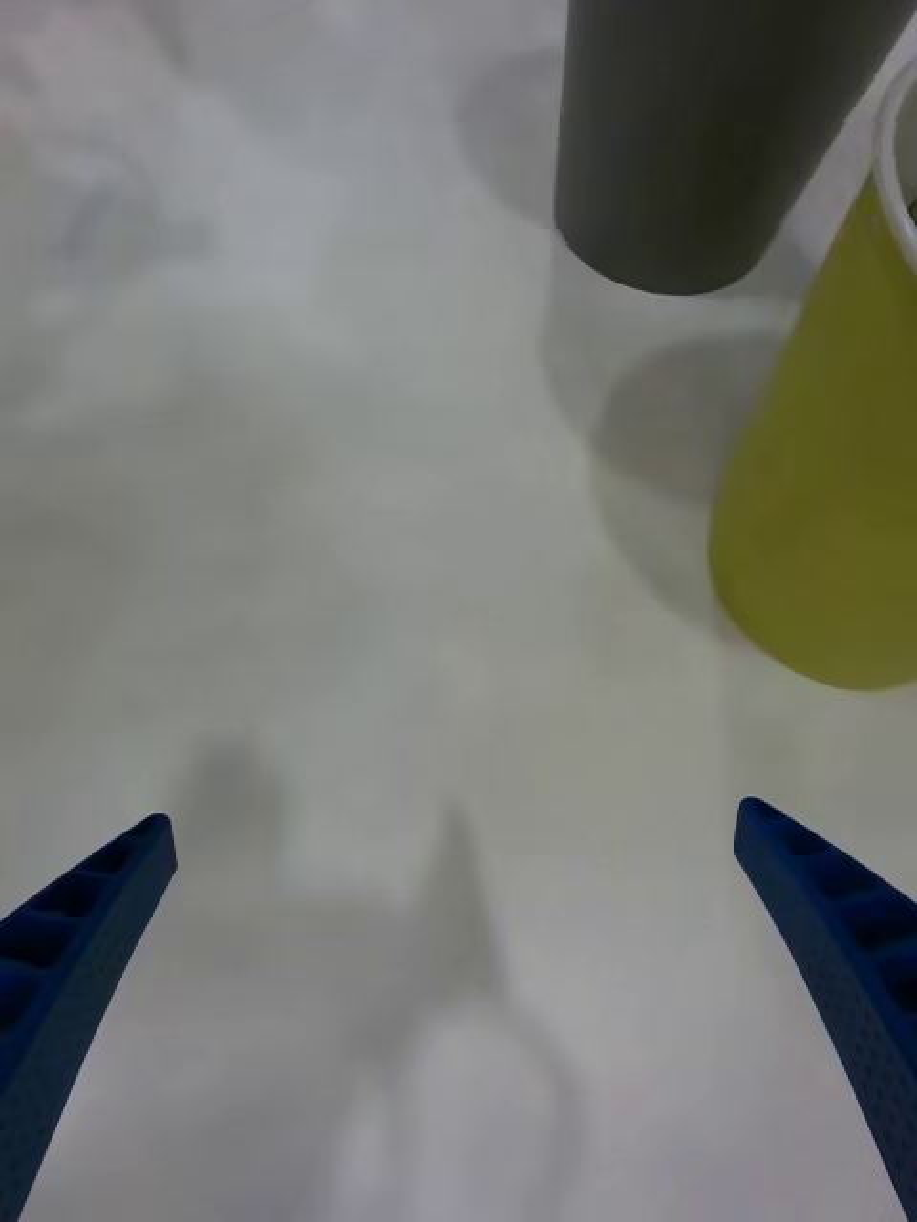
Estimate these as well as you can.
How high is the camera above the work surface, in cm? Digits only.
37
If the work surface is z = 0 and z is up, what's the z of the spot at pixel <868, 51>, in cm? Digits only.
16
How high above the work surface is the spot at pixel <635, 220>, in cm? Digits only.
6
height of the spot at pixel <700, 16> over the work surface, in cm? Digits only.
17
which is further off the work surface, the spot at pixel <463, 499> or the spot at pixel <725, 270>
spot at pixel <725, 270>
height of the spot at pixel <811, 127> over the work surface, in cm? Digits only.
13
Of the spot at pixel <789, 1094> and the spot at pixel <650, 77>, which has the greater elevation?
spot at pixel <650, 77>
